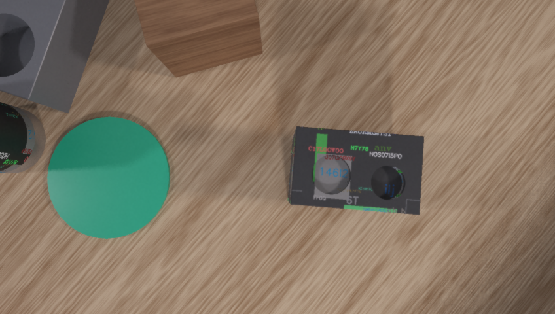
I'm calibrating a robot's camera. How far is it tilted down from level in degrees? 86
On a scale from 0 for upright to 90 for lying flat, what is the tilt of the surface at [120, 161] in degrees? 90
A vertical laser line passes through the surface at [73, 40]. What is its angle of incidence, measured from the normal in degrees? 90
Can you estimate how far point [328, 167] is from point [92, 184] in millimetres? 180
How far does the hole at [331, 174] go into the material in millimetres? 4
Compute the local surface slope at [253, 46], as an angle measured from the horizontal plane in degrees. 90
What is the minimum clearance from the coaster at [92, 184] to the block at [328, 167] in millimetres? 89
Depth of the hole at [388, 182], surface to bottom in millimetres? 7
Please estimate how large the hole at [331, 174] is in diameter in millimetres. 23
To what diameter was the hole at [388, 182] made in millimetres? 20
